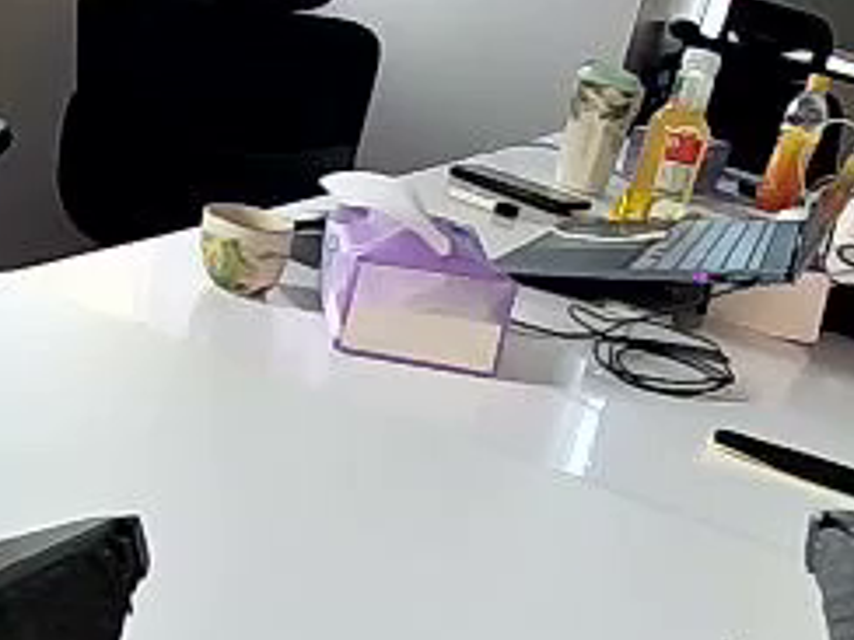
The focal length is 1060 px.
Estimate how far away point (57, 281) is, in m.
0.581
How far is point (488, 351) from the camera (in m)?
0.610
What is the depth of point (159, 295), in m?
0.605
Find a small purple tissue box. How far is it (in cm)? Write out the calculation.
Location: (407, 302)
Edges: (322, 275), (512, 305)
Size in pixels = sqrt((512 - 322)**2 + (305 - 275)**2) = 192 px
Real size ~ 10.9 cm
Depth = focal length * real size / size in pixels = 1060 * 10.9 / 192 = 60.2 cm
